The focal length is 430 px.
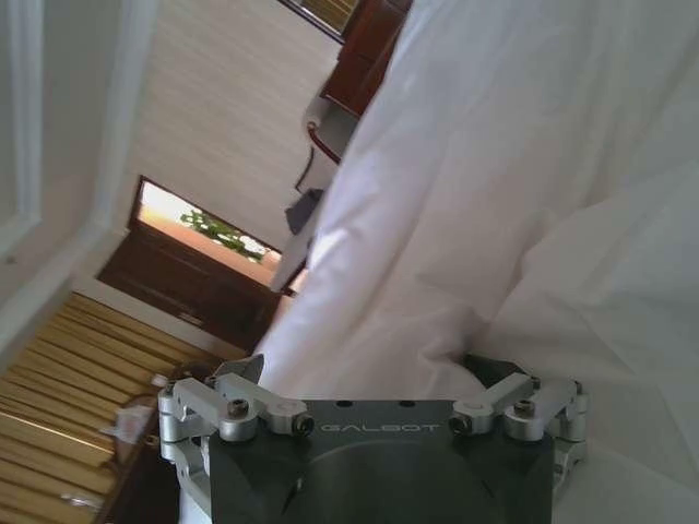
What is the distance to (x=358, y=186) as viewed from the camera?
402 mm

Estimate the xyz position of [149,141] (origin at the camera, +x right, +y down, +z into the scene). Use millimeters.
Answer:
(-1846, -1163, 4026)

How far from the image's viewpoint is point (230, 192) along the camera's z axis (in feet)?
14.052

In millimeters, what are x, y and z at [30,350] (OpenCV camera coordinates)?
(-3042, 845, 4101)

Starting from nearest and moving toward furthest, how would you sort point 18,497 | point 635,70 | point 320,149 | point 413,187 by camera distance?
1. point 635,70
2. point 413,187
3. point 320,149
4. point 18,497

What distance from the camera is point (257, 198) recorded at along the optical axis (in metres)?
4.264

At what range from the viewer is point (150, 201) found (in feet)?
15.085

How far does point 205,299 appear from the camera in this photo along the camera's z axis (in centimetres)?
492.8

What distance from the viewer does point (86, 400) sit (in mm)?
4169

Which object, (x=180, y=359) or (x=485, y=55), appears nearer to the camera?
(x=485, y=55)

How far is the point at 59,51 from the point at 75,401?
10.338ft

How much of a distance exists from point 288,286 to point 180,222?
5.424 ft

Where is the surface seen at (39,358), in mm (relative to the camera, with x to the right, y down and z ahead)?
(-2960, 923, 4119)

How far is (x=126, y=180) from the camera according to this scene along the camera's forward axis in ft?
14.512

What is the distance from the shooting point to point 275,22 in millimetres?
3082

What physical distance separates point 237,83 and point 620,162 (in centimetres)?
363.0

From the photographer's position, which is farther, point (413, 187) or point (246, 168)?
point (246, 168)

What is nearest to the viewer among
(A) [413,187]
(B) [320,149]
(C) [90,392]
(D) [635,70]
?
(D) [635,70]

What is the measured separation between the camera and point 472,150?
36.1cm

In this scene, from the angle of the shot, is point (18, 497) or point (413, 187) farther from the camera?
point (18, 497)

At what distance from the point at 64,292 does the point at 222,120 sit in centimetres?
247.2

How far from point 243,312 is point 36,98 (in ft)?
9.607

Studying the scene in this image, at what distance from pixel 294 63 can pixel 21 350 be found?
3.705 metres
